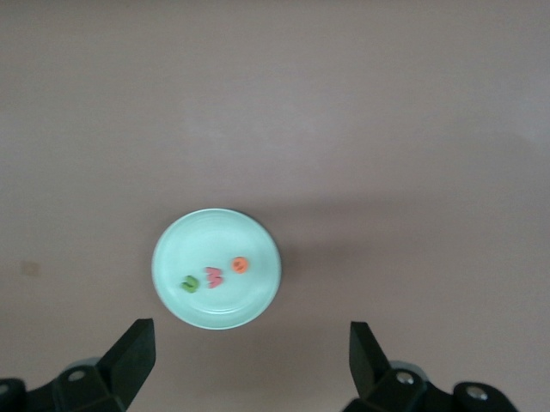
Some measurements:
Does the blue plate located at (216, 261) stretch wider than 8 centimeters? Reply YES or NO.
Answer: YES
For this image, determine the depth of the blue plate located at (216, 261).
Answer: The blue plate located at (216, 261) sits about 21.4 inches away.
